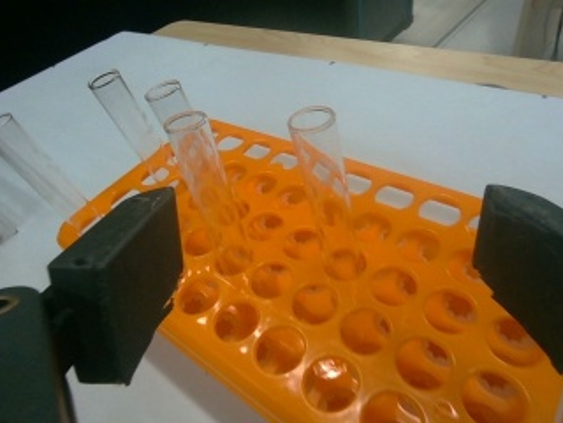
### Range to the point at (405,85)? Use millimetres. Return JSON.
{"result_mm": 342}

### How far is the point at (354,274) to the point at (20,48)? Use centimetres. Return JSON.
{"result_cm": 76.0}

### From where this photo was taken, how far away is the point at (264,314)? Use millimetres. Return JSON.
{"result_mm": 152}

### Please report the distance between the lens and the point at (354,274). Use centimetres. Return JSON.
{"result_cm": 15.8}

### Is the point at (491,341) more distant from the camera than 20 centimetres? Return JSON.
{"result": false}

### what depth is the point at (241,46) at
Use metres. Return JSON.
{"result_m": 0.522}

